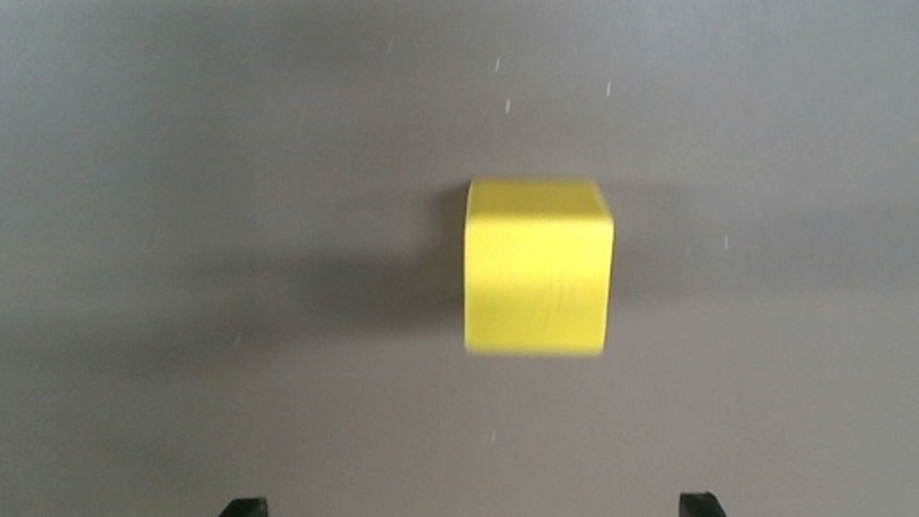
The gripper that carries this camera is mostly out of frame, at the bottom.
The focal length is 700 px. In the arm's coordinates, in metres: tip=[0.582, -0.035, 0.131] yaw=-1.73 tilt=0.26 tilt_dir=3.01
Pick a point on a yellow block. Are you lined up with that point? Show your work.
Yellow block: pixel (539, 234)
Spot straight below the gripper: (484, 344)
Error right in the image: about 0.019 m
Error up in the image: about 0.040 m
Image right, in the arm's axes = (cos(yaw), sin(yaw)) = (cos(-1.73), sin(-1.73)) = (-0.159, -0.987)
Image up, in the arm's axes = (-sin(yaw), cos(yaw)) = (0.987, -0.159)
Move = error right * image right + error up * image up = 0.019 * (-0.159, -0.987) + 0.040 * (0.987, -0.159) = (0.036, -0.025) m
Target = tip + move = (0.582, -0.035) + (0.036, -0.025) = (0.618, -0.060) m
Distance to move = sqrt(0.036^2 + (-0.025)^2) = 0.044 m
Lined up (within 0.02 m)? 0.044 >= 0.02, so no
